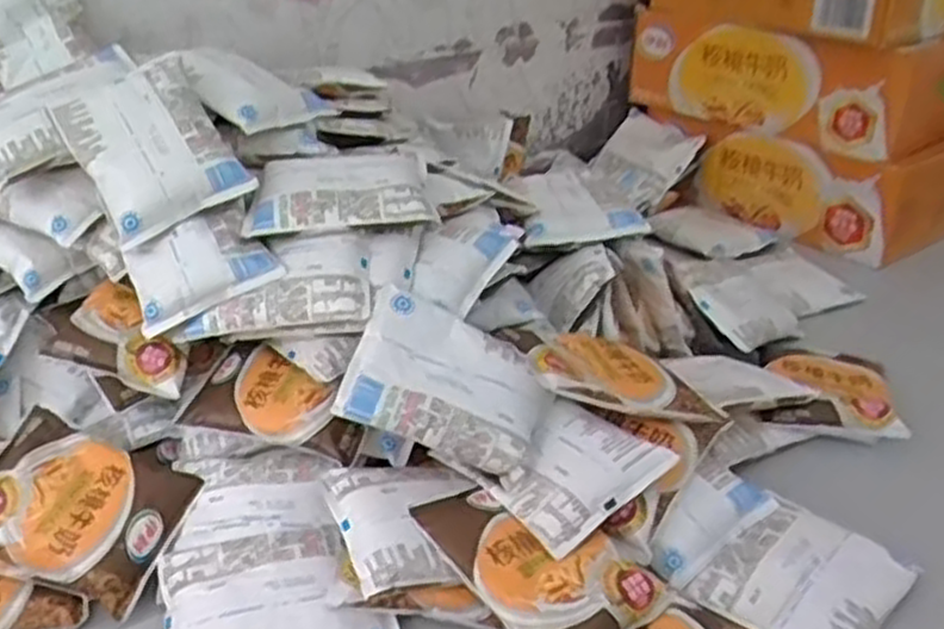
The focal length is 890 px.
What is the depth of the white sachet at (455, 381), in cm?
54.7
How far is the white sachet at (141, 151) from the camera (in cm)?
60.2
